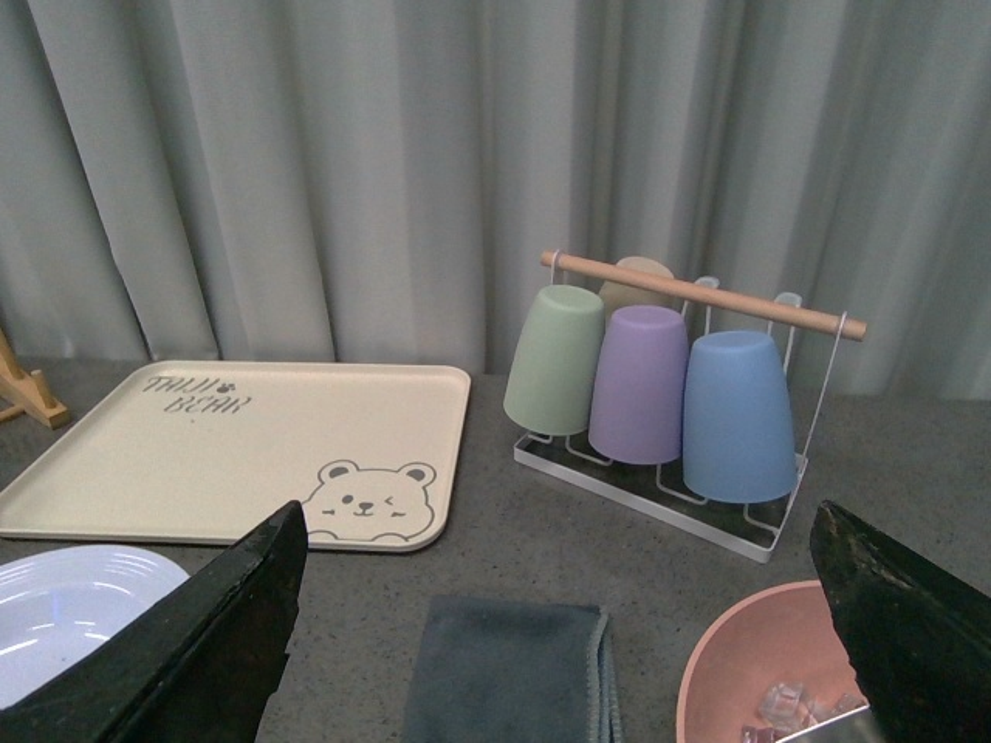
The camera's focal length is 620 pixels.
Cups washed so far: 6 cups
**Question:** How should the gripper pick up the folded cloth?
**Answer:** Pinch it gently by a folded edge and lift straight up so it stays folded.

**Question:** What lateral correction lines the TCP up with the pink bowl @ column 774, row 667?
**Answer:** right 13.8 cm

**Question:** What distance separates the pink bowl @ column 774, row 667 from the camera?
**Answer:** 32.1 cm

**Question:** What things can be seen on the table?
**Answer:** Tray, plate, cloth, bowl, rack with cups, part of a wooden stand

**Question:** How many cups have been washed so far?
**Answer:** So far, 6 cups have been washed.

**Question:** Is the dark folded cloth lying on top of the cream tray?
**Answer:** No, it's on the table.

